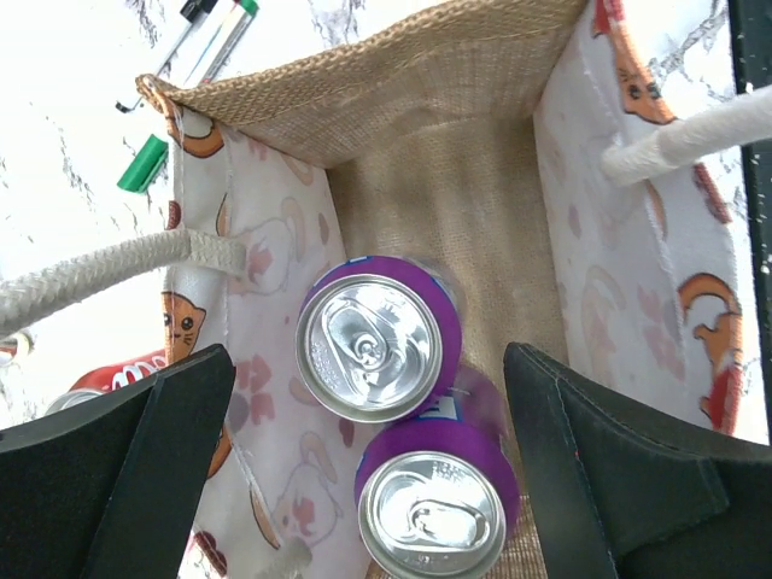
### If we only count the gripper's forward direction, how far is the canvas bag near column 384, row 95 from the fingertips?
about 8.5 cm

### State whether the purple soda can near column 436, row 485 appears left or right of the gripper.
right

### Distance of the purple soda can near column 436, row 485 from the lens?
about 17.0 cm

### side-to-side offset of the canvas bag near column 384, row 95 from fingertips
0.6 cm to the right

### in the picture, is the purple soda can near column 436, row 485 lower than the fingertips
yes

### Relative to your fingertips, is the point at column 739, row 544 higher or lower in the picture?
lower

